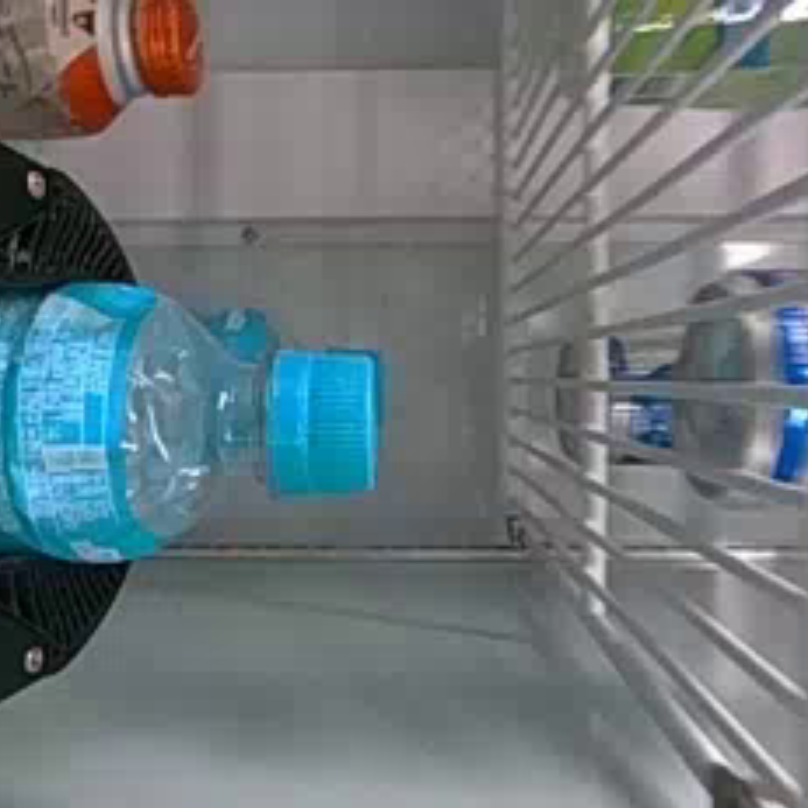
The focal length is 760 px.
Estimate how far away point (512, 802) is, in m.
0.174
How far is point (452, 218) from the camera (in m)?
0.433
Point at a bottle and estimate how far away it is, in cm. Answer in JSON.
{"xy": [22, 421], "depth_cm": 13.5}
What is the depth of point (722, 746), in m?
0.195
